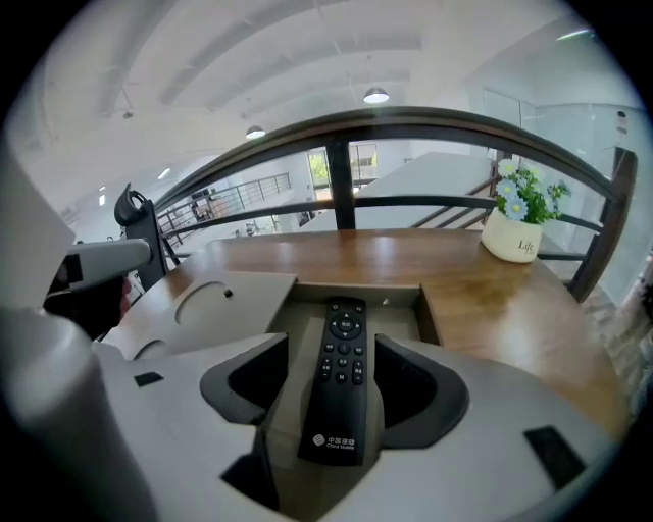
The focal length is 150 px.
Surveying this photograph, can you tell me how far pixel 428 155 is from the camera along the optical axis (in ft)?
4.374

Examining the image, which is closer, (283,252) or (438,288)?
(438,288)

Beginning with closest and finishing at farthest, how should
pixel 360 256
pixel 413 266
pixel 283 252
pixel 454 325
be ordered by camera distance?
pixel 454 325
pixel 413 266
pixel 360 256
pixel 283 252

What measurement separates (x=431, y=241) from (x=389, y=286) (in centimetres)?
21.0

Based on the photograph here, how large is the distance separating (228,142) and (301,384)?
246.82 inches

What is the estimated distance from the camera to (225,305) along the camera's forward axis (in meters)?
0.158

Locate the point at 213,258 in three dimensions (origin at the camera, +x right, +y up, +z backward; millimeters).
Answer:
(-346, 3, -407)

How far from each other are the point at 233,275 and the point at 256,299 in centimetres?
7.5

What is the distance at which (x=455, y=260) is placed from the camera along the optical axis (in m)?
0.227

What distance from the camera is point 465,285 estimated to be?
17.9 cm

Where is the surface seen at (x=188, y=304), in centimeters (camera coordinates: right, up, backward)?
(-19.3, -6.2, -16.6)

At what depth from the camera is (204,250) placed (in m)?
0.484

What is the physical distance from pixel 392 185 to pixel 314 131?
1.565 meters

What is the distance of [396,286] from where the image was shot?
0.157 metres

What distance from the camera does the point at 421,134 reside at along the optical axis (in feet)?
0.900

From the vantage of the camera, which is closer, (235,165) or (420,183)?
(235,165)

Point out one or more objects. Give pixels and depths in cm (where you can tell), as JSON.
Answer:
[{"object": "remote control", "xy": [339, 367]}, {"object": "flower pot", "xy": [515, 238]}, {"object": "container", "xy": [431, 312], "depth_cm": 12.4}]

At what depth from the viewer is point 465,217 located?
1.558m
